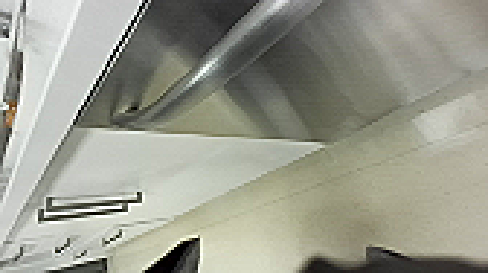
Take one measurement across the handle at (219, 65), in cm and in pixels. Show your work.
Real size: about 2.4 cm
Endpoints: (209, 52), (229, 77)
Size in the image = sqrt((229 - 209)^2 + (77 - 52)^2) = 32 px
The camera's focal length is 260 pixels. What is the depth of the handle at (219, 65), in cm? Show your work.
Depth = focal length * real size / size in the image = 260 * 2.4 / 32 = 19.5 cm
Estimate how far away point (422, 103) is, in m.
0.77
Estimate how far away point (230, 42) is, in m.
0.19
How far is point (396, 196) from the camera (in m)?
0.80
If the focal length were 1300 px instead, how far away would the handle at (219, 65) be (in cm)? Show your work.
Depth = focal length * real size / size in the image = 1300 * 2.4 / 32 = 97.5 cm
